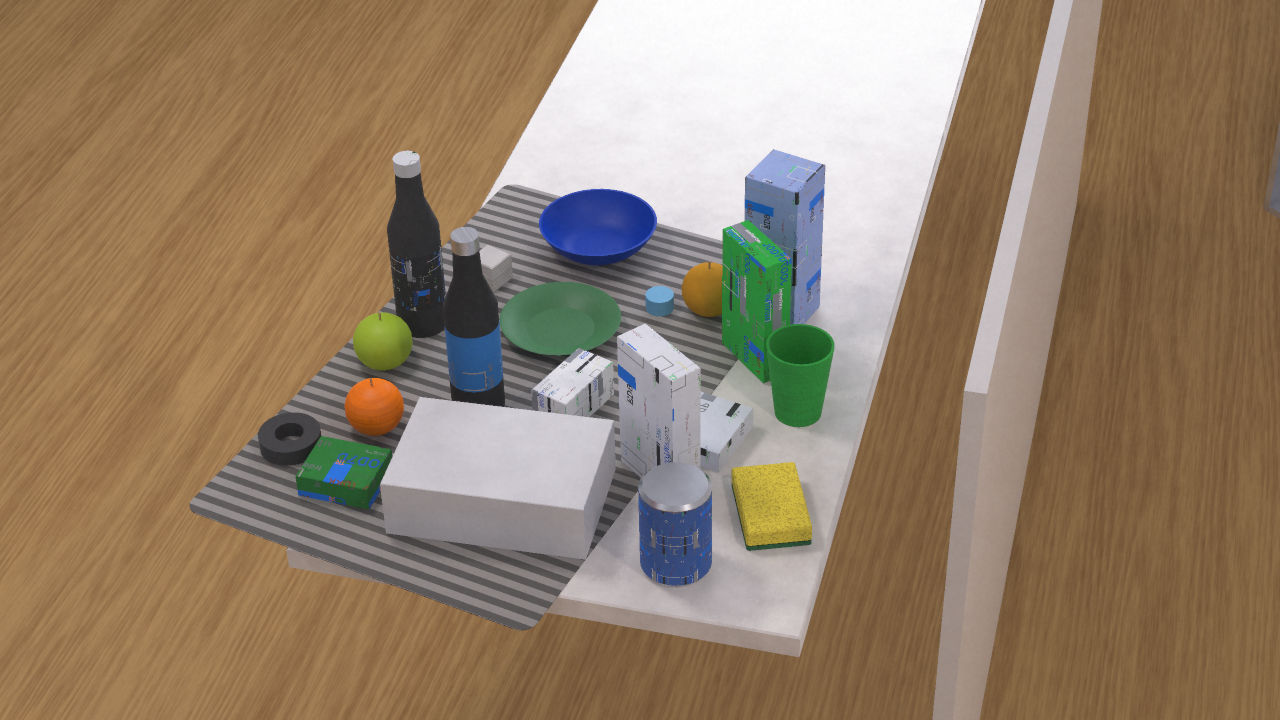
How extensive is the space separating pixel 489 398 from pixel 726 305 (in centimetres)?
29.4

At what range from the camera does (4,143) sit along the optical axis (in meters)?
4.004

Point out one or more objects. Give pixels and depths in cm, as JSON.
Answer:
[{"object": "bottle", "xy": [415, 252], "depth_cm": 245.5}]

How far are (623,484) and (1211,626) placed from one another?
1.060 metres

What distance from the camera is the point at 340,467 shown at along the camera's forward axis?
7.571 ft

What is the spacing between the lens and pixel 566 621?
300.3cm

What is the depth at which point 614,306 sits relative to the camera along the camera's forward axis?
2.542 m

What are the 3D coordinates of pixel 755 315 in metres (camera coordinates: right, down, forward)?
(0.129, -0.050, 2.411)

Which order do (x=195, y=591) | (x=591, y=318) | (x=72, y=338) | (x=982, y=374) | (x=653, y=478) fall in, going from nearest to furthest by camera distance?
(x=982, y=374), (x=653, y=478), (x=591, y=318), (x=195, y=591), (x=72, y=338)

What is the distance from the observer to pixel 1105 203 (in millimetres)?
3783

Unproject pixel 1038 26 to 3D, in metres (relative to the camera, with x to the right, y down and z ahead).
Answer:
(0.789, -0.660, 4.273)

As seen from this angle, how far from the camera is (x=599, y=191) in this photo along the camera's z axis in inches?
106.20

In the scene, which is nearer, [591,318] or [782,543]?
[782,543]

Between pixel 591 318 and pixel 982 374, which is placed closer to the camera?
pixel 982 374

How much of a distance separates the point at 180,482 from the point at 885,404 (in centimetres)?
108.5

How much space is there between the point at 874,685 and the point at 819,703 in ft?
0.269

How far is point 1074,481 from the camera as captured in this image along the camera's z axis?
321.2cm

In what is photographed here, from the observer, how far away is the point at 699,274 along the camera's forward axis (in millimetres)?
2521
